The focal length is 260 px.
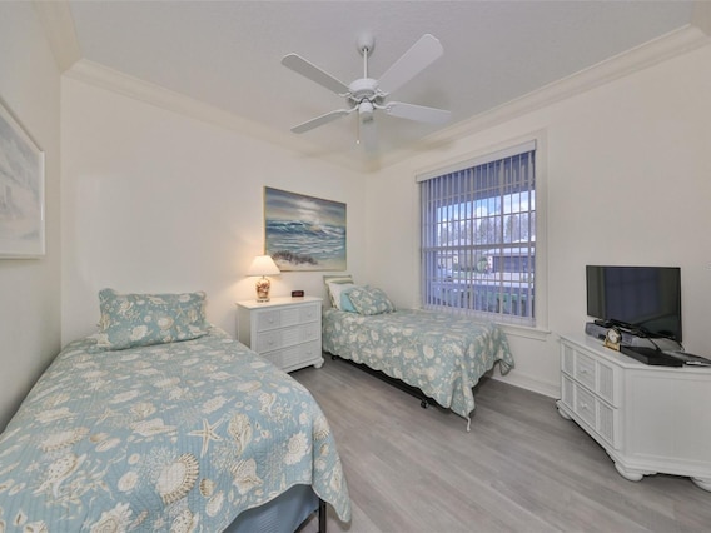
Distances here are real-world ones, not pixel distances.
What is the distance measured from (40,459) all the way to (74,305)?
178 centimetres

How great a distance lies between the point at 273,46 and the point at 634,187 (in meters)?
2.87

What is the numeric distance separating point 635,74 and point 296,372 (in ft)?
12.9

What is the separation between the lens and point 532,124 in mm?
2556

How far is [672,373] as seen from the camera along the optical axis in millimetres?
1508

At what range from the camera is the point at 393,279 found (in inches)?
152

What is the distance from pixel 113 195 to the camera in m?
2.12

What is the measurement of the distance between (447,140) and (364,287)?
2.03 m

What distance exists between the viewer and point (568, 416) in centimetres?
205

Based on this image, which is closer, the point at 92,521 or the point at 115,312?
the point at 92,521

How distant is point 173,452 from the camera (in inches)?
32.7

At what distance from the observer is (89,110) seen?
6.67 ft

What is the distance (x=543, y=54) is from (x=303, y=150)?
2465mm

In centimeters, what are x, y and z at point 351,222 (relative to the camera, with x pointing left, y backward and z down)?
(8, -397, -67)

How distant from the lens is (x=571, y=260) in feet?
7.77

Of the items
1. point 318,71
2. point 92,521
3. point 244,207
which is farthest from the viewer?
point 244,207

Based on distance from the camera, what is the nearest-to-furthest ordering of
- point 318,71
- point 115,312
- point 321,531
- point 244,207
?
point 321,531 < point 318,71 < point 115,312 < point 244,207

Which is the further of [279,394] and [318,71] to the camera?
[318,71]

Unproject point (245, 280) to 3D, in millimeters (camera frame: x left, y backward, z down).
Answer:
(1241, -2930, 164)

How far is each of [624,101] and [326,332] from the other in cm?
341

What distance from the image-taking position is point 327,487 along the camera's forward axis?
1108mm

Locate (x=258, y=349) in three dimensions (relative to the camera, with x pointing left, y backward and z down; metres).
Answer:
(0.95, -2.53, 0.81)

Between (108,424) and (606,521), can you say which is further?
(606,521)
